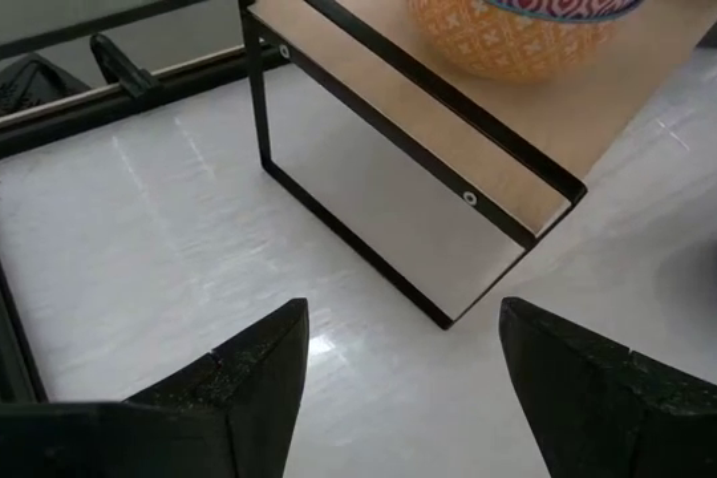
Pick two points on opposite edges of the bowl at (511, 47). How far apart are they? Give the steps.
Actual span: about 8.7 cm
Edge pixels: (419, 29), (590, 55)
Apparent span = sqrt((590 - 419)^2 + (55 - 29)^2) = 173 px
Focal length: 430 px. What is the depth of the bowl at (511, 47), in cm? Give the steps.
Depth = focal length * actual span / apparent span = 430 * 8.7 / 173 = 21.6 cm
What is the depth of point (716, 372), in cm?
33.5
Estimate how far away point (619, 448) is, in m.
0.064
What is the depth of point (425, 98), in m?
0.210
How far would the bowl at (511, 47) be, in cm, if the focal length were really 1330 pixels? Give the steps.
Depth = focal length * actual span / apparent span = 1330 * 8.7 / 173 = 66.9 cm
